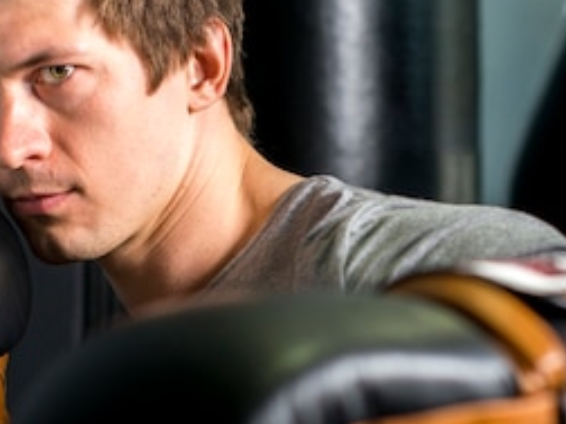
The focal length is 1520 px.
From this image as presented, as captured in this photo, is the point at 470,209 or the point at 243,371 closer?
the point at 243,371

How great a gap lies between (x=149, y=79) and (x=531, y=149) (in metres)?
2.04

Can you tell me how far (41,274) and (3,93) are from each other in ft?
2.12

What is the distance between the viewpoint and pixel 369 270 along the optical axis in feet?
2.79

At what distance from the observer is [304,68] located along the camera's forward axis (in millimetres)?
1739

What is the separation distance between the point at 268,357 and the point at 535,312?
146mm

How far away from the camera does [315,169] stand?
1735 millimetres

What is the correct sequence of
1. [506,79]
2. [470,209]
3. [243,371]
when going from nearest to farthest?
[243,371], [470,209], [506,79]

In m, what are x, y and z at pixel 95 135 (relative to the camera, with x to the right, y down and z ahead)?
(-0.13, -0.05, 1.04)

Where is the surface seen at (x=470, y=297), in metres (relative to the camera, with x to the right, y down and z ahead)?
(0.07, 0.03, 0.57)

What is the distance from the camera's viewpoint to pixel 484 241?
800mm

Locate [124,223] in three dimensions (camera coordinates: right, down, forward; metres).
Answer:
(-0.11, 0.01, 1.06)

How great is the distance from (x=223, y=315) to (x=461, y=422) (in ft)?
0.30

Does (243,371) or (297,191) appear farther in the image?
(297,191)

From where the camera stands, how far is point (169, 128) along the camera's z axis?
3.57 ft

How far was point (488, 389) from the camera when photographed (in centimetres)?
52

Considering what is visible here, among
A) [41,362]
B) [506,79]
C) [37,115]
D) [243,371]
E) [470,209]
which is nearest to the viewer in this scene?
[243,371]

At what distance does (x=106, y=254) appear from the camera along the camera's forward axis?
1106 mm

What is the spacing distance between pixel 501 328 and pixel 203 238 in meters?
0.56

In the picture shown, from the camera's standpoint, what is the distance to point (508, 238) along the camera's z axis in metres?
0.80

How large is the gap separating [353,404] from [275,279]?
1.62 ft

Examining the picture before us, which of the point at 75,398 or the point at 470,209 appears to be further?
the point at 470,209

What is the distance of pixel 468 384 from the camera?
0.52 meters
